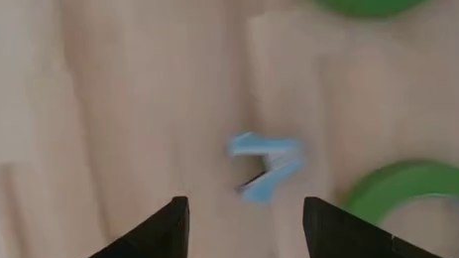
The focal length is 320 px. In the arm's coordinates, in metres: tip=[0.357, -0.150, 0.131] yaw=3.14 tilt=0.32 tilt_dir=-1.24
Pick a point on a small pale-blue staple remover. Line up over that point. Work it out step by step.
Small pale-blue staple remover: pixel (286, 163)
Spot straight below the gripper: (252, 176)
Offset right in the picture ≈ 0.024 m
Offset up in the picture ≈ 0.010 m
Picture right, in the arm's axes = (cos(yaw), sin(yaw)) = (cos(3.14), sin(3.14)) = (-1.000, 0.002)
Picture up, in the arm's axes = (-sin(yaw), cos(yaw)) = (-0.002, -1.000)
Move = offset right · picture right + offset up · picture up = 0.024 · (-1.000, 0.002) + 0.010 · (-0.002, -1.000) = (-0.024, -0.010) m
Target = tip + move = (0.357, -0.150) + (-0.024, -0.010) = (0.333, -0.160) m
Distance to move = √((-0.024)² + (-0.010)²) = 0.026 m
Lined up before the move (within 0.02 m)? 0.026 ≥ 0.02, so no
